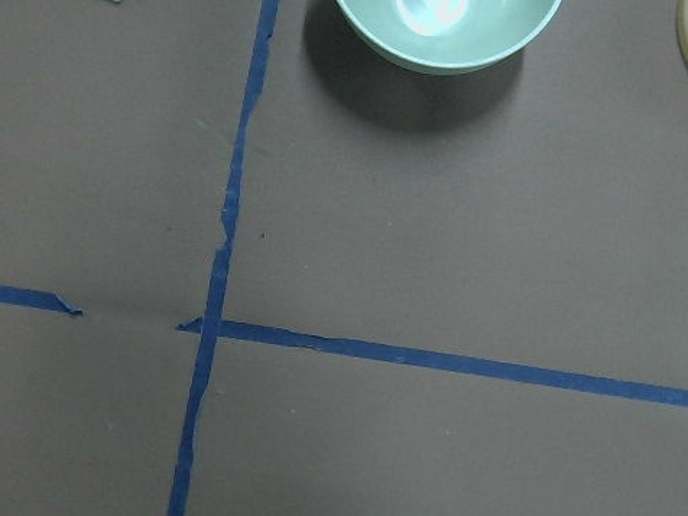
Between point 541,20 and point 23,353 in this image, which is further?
point 23,353

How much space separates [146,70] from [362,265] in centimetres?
17.3

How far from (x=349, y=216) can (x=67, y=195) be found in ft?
0.539

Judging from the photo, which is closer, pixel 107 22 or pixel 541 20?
pixel 541 20

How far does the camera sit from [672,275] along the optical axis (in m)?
0.399

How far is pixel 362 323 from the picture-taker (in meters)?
0.394

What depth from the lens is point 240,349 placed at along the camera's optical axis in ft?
1.287

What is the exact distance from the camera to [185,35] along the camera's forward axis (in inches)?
16.09

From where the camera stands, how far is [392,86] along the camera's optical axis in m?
0.408

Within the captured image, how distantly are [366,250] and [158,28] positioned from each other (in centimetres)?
18.2

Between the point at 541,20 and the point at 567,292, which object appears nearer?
the point at 541,20

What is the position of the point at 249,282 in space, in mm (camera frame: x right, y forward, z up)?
(-55, 396, -14)

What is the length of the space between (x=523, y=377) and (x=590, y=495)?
0.260 ft

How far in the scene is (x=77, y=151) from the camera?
1.318 ft

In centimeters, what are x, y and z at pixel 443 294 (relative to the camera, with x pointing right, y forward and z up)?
(5.9, 39.6, -2.2)

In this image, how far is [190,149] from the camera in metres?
0.402

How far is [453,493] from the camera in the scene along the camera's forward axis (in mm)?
385

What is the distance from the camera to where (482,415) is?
0.390m

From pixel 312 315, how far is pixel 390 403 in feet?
0.227

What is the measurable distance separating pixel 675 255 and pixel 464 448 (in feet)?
0.575

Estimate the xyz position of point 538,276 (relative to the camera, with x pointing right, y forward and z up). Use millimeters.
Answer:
(117, 398, -11)
